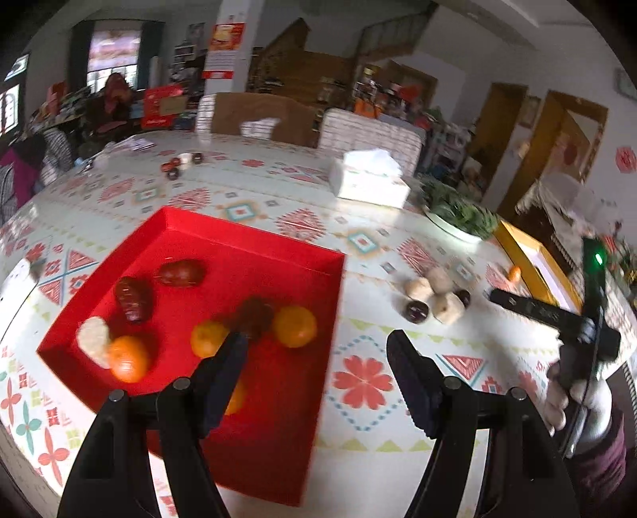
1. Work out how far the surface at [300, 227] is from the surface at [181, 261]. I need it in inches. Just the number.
7.0
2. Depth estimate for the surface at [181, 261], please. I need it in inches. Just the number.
8.2
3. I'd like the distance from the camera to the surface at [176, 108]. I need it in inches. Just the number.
71.6
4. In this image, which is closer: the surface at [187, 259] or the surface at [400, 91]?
surface at [187, 259]
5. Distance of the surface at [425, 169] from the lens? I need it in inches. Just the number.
136.9
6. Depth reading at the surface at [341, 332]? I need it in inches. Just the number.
9.0
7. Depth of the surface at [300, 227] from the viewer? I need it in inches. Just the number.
13.5
